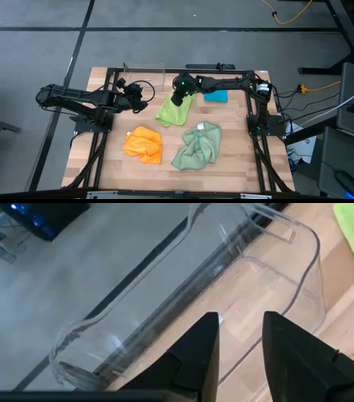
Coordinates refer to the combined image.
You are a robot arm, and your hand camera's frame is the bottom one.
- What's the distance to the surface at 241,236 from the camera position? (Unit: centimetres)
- The depth is 40.3 cm.
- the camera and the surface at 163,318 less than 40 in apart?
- Yes
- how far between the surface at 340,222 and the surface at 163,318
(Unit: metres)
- Best guess: 0.252 m.
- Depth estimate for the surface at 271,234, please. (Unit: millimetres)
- 411 mm or so.
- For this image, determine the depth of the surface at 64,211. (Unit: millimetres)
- Estimated at 2665 mm.
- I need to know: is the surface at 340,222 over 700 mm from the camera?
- No
